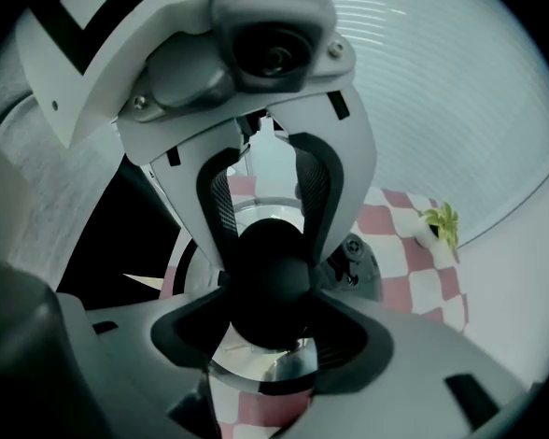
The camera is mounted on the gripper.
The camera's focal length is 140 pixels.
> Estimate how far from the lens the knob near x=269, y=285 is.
approximately 7.3 centimeters
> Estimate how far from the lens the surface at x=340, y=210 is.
approximately 9.3 centimeters
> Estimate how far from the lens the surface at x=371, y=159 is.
approximately 7.4 centimeters
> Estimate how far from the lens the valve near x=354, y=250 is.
approximately 12.0 centimeters
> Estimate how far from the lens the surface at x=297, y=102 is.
approximately 5.8 centimeters
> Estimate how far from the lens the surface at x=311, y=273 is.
approximately 8.1 centimeters
